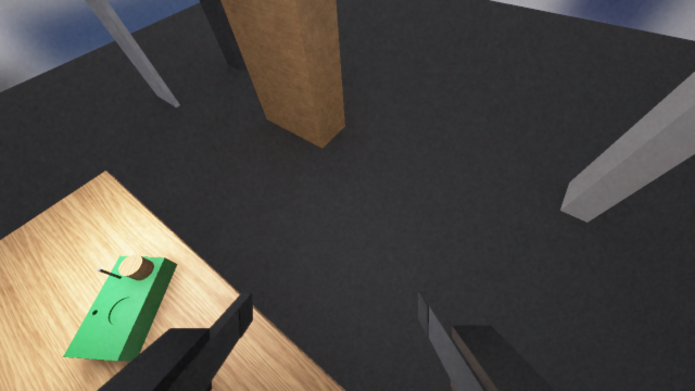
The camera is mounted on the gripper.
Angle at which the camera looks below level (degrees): 56
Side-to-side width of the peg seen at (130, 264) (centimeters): 4.2
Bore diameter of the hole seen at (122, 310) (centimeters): 4.9
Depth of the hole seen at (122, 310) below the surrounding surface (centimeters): 0.4
